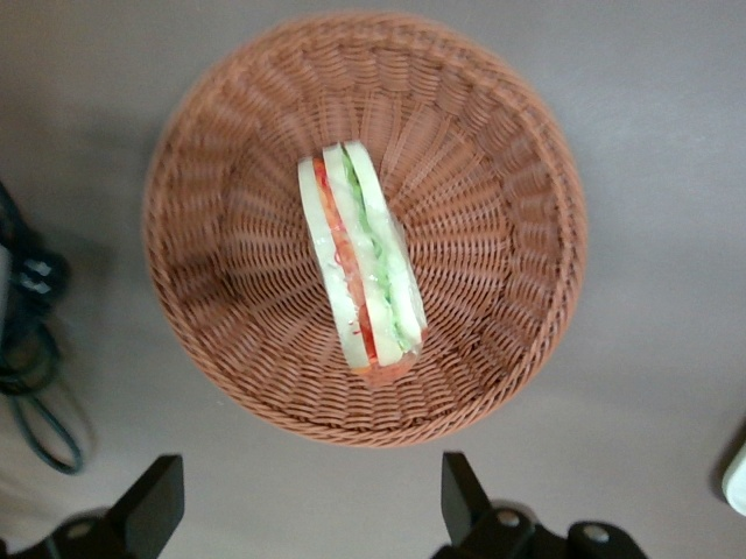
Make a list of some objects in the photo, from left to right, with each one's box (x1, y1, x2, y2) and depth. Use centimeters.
white cylindrical object: [0, 246, 12, 340], 31.0 cm
brown wicker basket: [145, 13, 586, 446], 31.9 cm
wrapped sandwich: [298, 141, 427, 387], 24.4 cm

